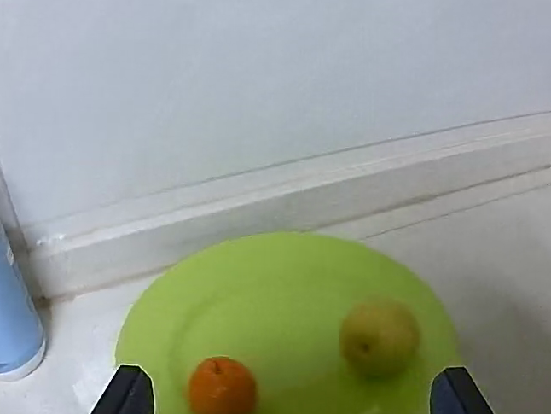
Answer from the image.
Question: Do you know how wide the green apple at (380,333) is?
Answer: Roughly 49 mm

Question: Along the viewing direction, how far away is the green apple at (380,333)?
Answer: Roughly 302 mm

